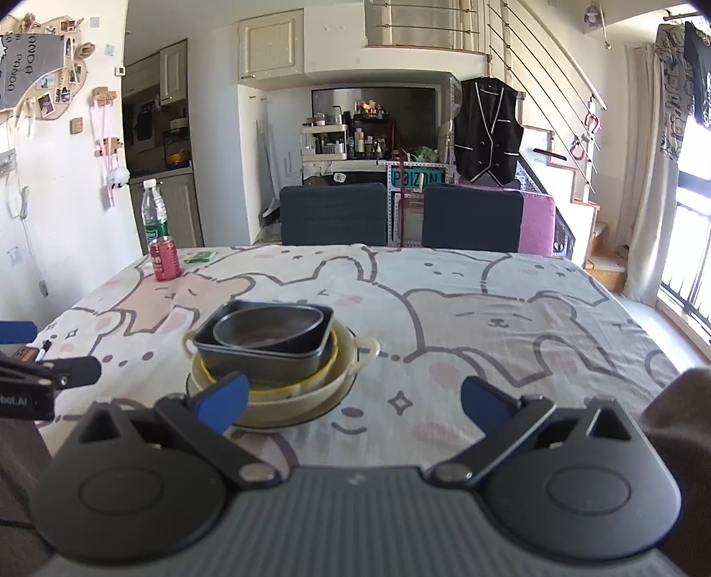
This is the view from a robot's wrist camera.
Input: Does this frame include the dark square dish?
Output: yes
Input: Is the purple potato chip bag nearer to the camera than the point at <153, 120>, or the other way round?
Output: not visible
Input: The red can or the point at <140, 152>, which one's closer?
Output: red can
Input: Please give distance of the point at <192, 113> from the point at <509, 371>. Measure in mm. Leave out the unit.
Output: 2633
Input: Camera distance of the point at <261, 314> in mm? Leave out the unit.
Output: 376
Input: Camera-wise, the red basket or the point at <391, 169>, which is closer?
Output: no red basket visible
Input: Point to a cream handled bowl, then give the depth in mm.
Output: <351, 355>, 347 mm
